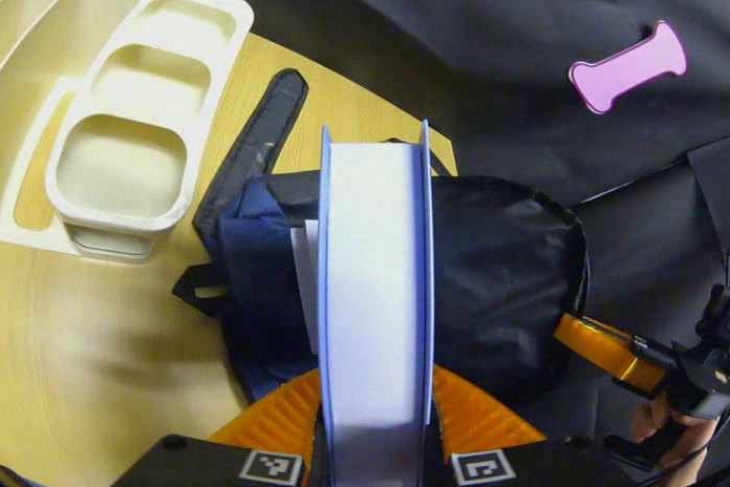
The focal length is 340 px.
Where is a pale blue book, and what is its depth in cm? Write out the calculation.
Position in the image: (374, 310)
Edge pixels: (316, 324), (434, 321)
Apparent size = √((434 − 316)² + (324 − 321)²) = 118 px
Real size ≈ 3.8 cm
Depth = focal length × real size / apparent size = 340 × 3.8 / 118 = 10.9 cm
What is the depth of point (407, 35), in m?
0.474
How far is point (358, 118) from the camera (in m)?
0.588
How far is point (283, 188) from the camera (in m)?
0.373
